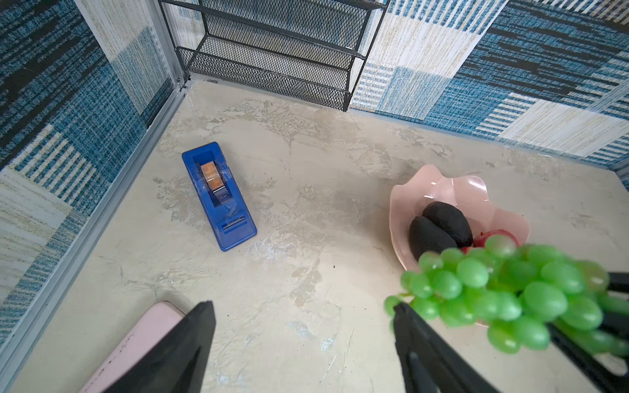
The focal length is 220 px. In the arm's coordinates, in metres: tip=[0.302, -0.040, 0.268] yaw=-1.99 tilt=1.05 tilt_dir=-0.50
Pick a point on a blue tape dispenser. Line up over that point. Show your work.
Blue tape dispenser: pixel (219, 197)
Where the gripper would land: (275, 335)
Gap right in the image ≈ -0.097 m
Gap up in the image ≈ 0.167 m
Image right, in the arm's axes = (cos(yaw), sin(yaw)) = (cos(-1.99), sin(-1.99)) = (-0.407, -0.913)
Image up, in the arm's axes = (-sin(yaw), cos(yaw)) = (0.913, -0.407)
Move = gap right · image right + gap up · image up = -0.097 · (-0.407, -0.913) + 0.167 · (0.913, -0.407) = (0.192, 0.021) m
Goal = tip + move = (0.302, -0.040) + (0.192, 0.021) = (0.494, -0.019) m
Length of the move = √(0.192² + 0.021²) = 0.193 m
Already lined up (within 0.02 m)? 0.193 ≥ 0.02, so no
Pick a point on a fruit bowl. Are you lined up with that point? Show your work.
Fruit bowl: pixel (452, 190)
Where the gripper would land: (275, 335)
Gap right in the image ≈ 0.316 m
Gap up in the image ≈ 0.216 m
Image right, in the arm's axes = (cos(yaw), sin(yaw)) = (cos(-1.99), sin(-1.99)) = (-0.407, -0.913)
Image up, in the arm's axes = (-sin(yaw), cos(yaw)) = (0.913, -0.407)
Move = gap right · image right + gap up · image up = 0.316 · (-0.407, -0.913) + 0.216 · (0.913, -0.407) = (0.069, -0.376) m
Goal = tip + move = (0.302, -0.040) + (0.069, -0.376) = (0.371, -0.416) m
Length of the move = √(0.069² + (-0.376)²) = 0.382 m
Lined up (within 0.02 m)? 0.382 ≥ 0.02, so no
